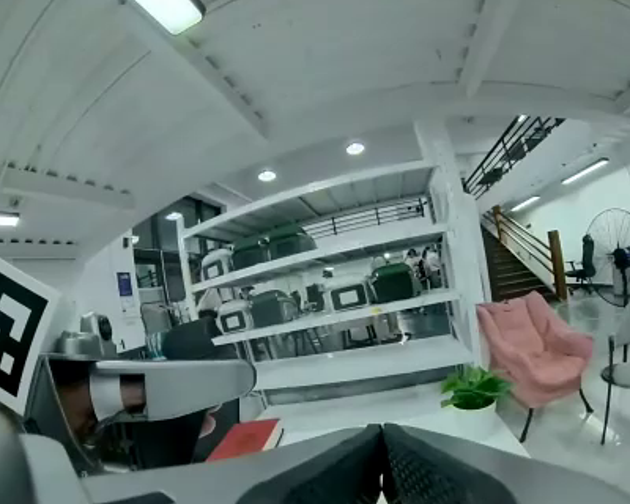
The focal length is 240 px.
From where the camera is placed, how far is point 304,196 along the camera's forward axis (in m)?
1.665

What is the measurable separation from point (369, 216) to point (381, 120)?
221.11 inches

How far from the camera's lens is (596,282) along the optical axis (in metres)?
2.531

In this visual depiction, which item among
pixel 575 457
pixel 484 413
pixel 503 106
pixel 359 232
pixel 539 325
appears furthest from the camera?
pixel 359 232

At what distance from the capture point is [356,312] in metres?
1.421

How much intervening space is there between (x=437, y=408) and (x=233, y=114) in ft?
9.220

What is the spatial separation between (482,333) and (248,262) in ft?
6.005

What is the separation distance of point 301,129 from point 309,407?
2691mm

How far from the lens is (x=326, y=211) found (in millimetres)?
2098

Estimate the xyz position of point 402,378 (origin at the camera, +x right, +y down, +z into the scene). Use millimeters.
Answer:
(766, 1154, 1854)

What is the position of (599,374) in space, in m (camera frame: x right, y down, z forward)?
(2.506, 0.964, 0.951)

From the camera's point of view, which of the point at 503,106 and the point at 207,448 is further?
the point at 503,106

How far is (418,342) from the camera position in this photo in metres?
1.717

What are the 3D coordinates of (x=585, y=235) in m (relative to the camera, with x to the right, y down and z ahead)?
(5.075, -0.702, 2.824)

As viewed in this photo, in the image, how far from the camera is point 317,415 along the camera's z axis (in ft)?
5.992

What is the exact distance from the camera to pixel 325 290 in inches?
64.46

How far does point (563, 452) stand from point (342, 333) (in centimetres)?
308.0

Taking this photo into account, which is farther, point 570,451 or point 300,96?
point 300,96

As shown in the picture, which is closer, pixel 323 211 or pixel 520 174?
pixel 323 211

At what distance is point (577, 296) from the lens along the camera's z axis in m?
2.814

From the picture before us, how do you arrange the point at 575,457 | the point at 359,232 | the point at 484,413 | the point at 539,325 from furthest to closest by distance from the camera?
the point at 359,232
the point at 539,325
the point at 575,457
the point at 484,413

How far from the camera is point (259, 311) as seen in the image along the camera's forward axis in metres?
1.810

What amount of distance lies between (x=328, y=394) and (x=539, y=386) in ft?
6.074
